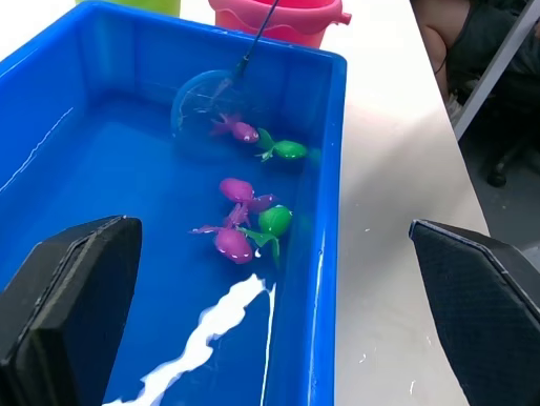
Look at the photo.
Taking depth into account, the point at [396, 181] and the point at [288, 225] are 137 mm apart.
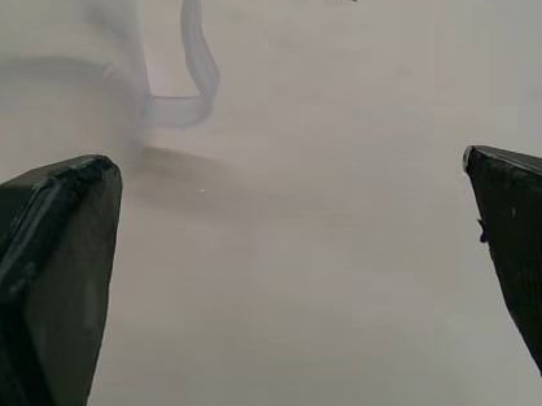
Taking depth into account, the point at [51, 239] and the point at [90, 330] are 19 mm apart.
